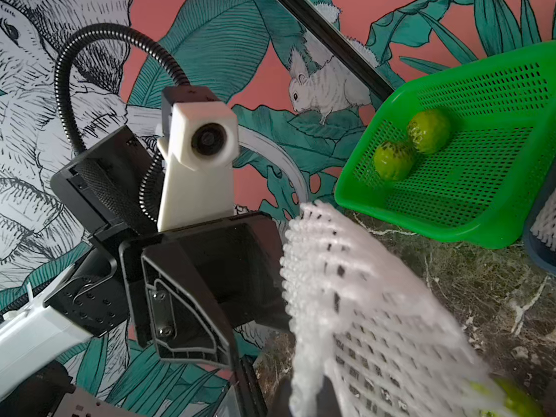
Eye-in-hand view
camera depth of pixel [369, 3] ... 62.9 centimeters
pixel [234, 271]-to-pixel [415, 101] depth gap ... 39.9 centimeters
estimated depth of the green basket seen at [497, 224] ... 35.8 centimeters
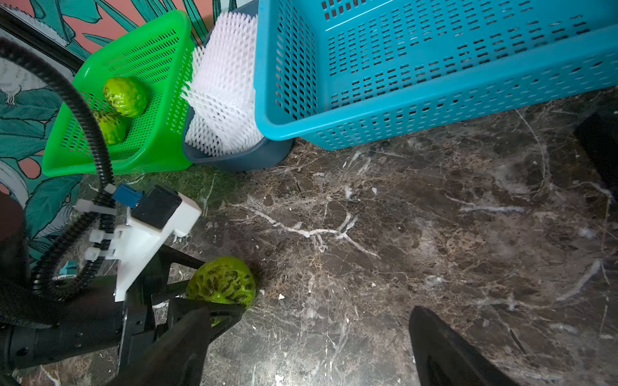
camera depth of the blue basket seen at [435, 110] ... 19.7 centimeters
pixel [525, 141]-to-pixel [125, 102] depth gap ... 25.2 centimeters
estimated depth of pixel [483, 36] ... 24.3 centimeters
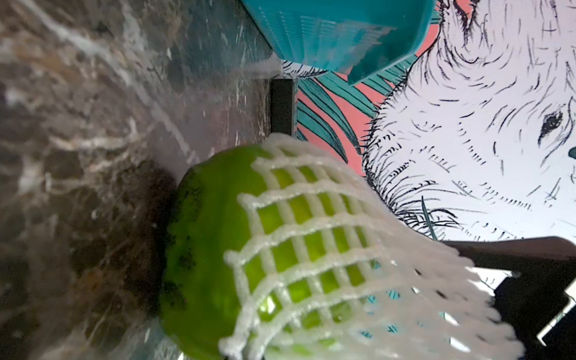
camera depth of the yellow-green custard apple seen at [201, 261] ... 9.8 centimeters
pixel [177, 204]-to-pixel [537, 10] depth gap ... 55.2 centimeters
estimated depth of pixel [568, 217] ... 67.1 centimeters
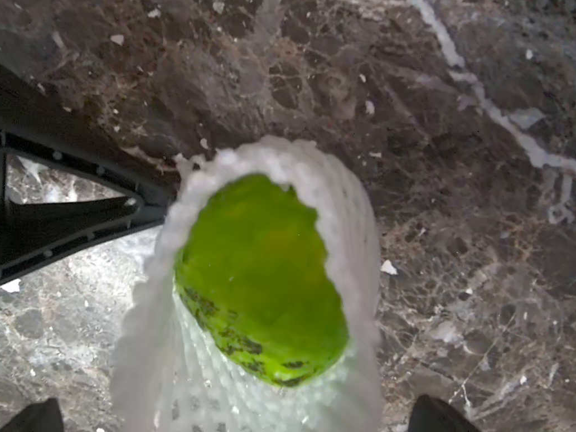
camera depth of pixel [65, 27] ... 15.9 centimeters
pixel [1, 78]-to-pixel [509, 54] depth gap ... 6.9 centimeters
estimated depth of pixel [392, 28] ... 17.0 centimeters
